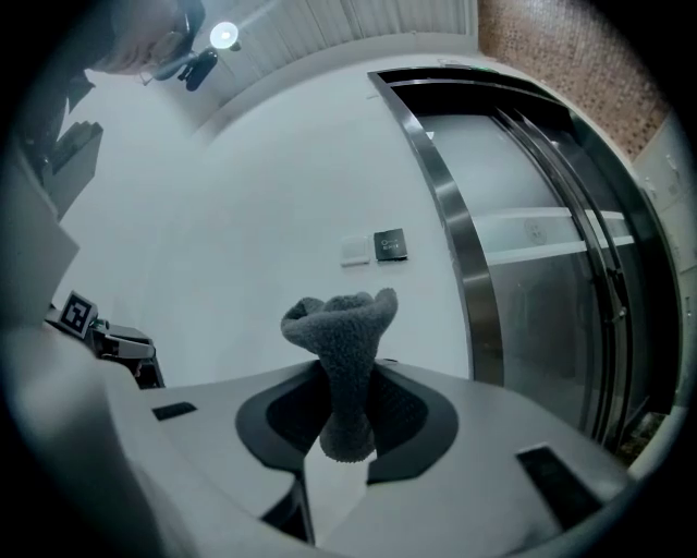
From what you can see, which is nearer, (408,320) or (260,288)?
(408,320)

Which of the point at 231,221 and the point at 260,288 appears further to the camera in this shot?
the point at 231,221

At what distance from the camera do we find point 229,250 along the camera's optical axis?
66.3cm

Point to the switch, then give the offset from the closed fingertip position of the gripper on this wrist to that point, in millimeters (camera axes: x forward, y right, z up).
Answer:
[355,253], offset (346, 25, 107)

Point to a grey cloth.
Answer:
(346,347)

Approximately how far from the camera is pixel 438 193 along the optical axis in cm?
39.0

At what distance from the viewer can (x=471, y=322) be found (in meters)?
0.29

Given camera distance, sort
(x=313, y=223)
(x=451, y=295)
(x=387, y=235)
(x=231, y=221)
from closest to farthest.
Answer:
(x=451, y=295)
(x=387, y=235)
(x=313, y=223)
(x=231, y=221)

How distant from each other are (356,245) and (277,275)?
0.943 feet

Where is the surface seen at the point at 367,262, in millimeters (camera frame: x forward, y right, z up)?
(436, 50, 29)

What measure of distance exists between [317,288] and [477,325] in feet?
1.34

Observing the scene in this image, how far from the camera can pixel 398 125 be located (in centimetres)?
57.3

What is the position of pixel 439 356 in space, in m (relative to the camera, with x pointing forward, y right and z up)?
(0.313, 0.201, -0.187)

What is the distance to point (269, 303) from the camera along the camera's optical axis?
50.6 cm

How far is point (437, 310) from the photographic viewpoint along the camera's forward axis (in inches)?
13.57

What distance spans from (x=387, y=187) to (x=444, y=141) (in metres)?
0.66

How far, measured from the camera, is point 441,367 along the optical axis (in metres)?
0.30

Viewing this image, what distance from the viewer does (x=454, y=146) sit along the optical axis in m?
0.67

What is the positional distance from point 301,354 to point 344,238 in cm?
36.0
